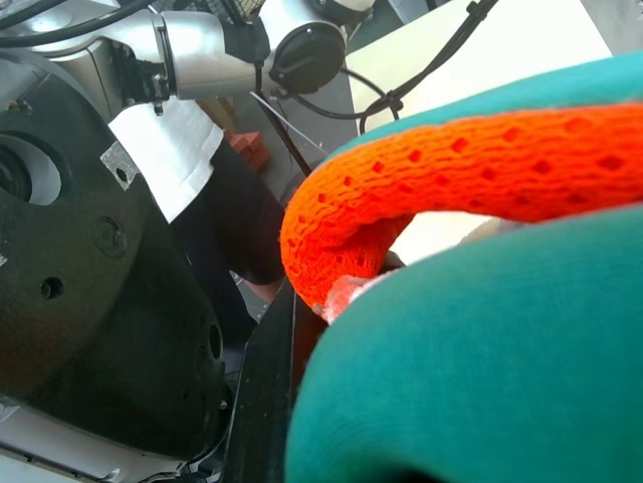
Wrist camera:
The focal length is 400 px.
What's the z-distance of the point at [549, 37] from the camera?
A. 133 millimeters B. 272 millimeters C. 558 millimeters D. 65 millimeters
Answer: C. 558 millimeters
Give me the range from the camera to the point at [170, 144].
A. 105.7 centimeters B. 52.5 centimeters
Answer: B. 52.5 centimeters
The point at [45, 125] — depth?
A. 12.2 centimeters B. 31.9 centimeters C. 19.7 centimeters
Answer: C. 19.7 centimeters
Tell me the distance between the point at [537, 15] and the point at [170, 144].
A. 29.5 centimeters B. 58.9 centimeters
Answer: B. 58.9 centimeters
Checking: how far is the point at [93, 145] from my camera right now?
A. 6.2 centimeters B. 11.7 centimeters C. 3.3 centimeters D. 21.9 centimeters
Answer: D. 21.9 centimeters
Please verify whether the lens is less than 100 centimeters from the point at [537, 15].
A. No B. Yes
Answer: B. Yes
